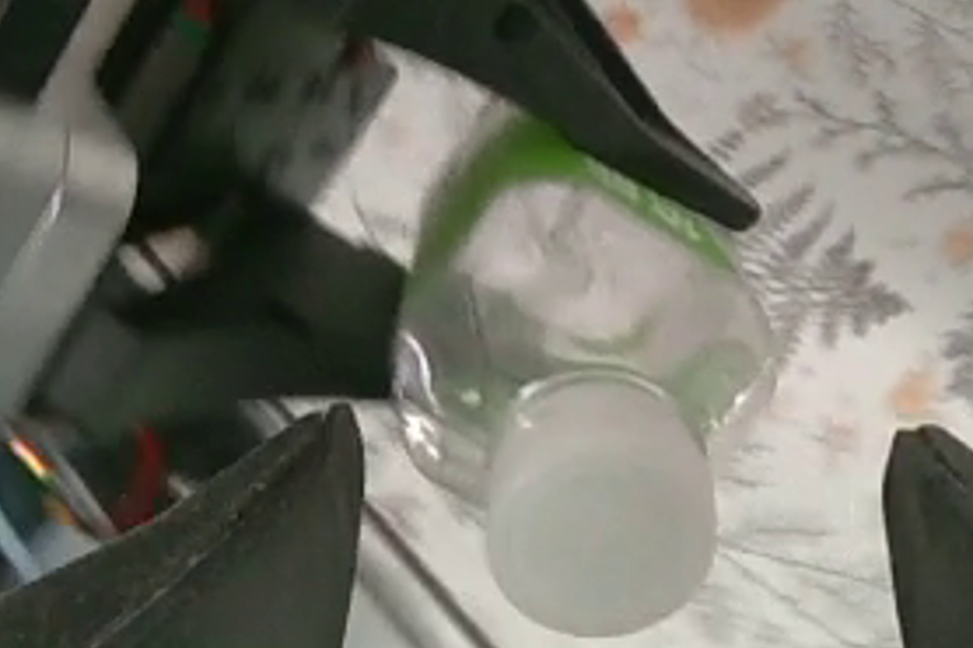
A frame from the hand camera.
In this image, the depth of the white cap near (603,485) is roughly 7.5 in.
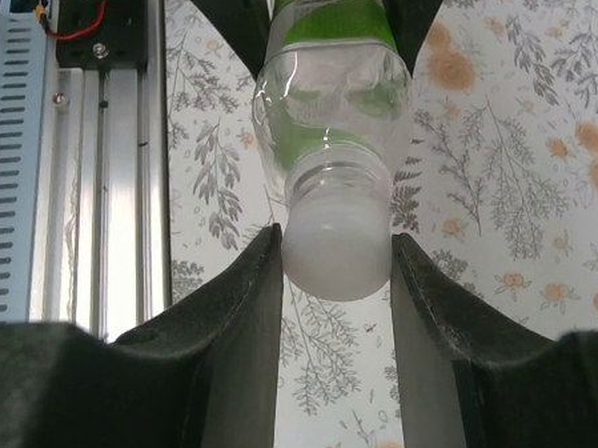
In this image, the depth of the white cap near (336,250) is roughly 5.4 in.
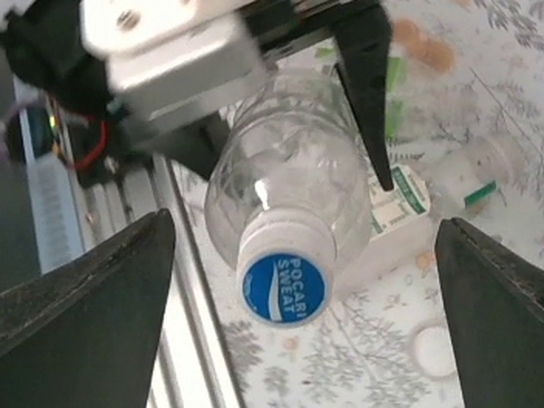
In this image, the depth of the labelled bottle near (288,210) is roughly 7.6 in.
